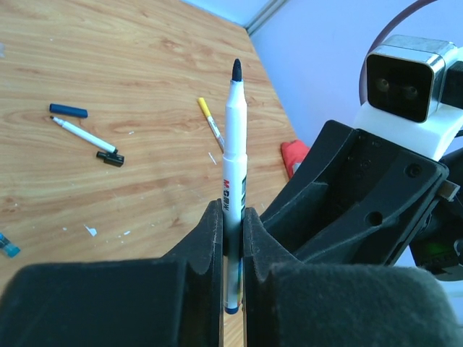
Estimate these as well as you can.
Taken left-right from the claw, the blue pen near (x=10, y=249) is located 21.1 centimeters left.
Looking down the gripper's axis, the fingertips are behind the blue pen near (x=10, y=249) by 2.9 centimeters.
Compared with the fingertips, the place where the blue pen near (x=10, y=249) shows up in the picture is lower.
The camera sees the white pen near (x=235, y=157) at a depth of 10.6 centimeters.
